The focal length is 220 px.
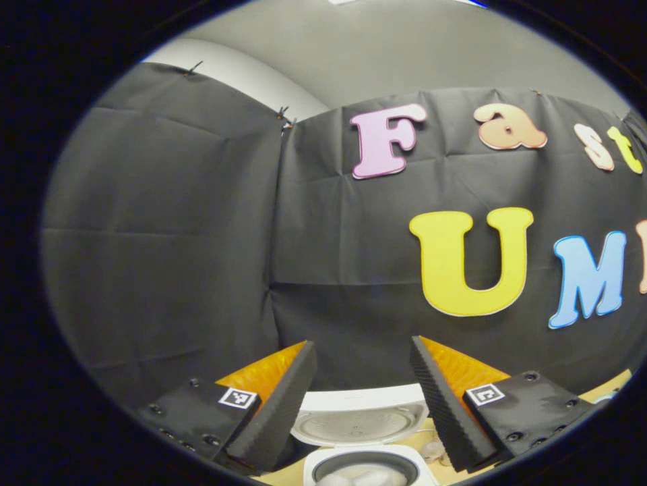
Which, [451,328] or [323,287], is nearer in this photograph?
[451,328]

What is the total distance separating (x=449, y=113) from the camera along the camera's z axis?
534 mm

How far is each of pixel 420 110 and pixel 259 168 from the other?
67.5cm

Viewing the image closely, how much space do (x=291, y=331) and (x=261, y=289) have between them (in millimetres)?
204

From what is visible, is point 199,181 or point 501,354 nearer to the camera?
point 501,354

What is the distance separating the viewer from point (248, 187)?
0.760 metres

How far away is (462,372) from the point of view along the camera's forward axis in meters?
0.075

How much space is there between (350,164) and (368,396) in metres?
0.750

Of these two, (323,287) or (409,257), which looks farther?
(323,287)

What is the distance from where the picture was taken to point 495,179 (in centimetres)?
44.1

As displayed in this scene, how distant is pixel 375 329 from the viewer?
1.909ft

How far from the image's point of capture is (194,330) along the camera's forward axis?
51.4cm

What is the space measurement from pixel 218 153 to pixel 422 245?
0.764 m

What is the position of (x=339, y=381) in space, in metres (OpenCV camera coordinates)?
(0.031, 0.550, 0.615)

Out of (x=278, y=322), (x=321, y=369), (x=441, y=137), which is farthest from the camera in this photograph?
(x=278, y=322)

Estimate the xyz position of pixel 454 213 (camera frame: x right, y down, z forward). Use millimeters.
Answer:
(347, -92, 494)

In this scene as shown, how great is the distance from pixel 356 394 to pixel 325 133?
967 mm

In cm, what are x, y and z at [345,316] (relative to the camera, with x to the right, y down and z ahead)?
(6.2, 26.2, 63.6)

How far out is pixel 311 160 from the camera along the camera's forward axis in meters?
0.818

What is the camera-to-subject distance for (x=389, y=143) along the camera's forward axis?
2.120 feet

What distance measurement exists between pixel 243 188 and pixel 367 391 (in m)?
0.778

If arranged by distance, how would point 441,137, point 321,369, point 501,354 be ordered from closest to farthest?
point 501,354
point 441,137
point 321,369

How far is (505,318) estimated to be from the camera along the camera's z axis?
15.34 inches
